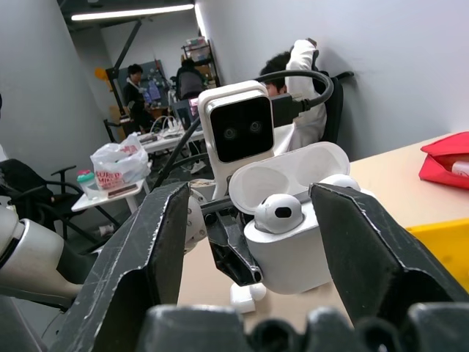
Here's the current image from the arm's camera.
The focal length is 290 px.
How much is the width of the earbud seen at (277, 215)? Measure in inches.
0.8 in

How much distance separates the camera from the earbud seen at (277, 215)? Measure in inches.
5.0 in

